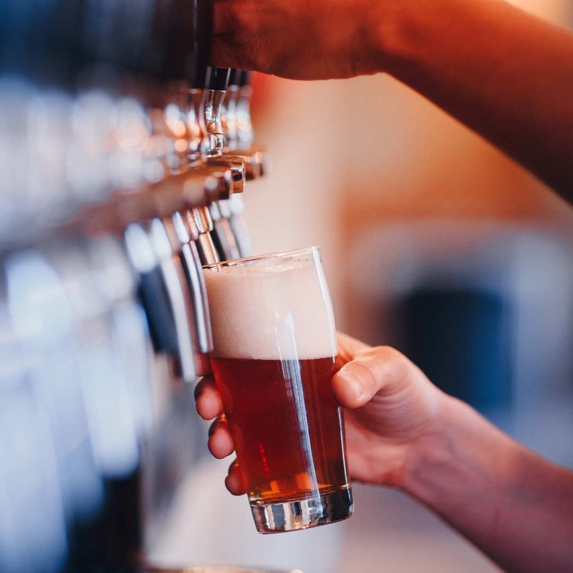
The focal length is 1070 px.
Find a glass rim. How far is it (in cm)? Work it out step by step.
Pixel: (264, 257)
Endpoints: (202, 266), (319, 248)
Size in pixels = sqrt((319 - 202)^2 + (266 - 248)^2) = 118 px
Physical size: about 6.5 cm
Depth = focal length * physical size / size in pixels = 1070 * 6.5 / 118 = 58.9 cm
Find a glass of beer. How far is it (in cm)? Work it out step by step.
Pixel: (281, 387)
Endpoints: (260, 256), (302, 527)
Size in pixels = sqrt((302 - 260)^2 + (527 - 256)^2) = 274 px
Physical size: about 15.0 cm
Depth = focal length * physical size / size in pixels = 1070 * 15.0 / 274 = 58.6 cm
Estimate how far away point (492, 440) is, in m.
0.800
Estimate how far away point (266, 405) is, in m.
0.575
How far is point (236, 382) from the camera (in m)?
0.585
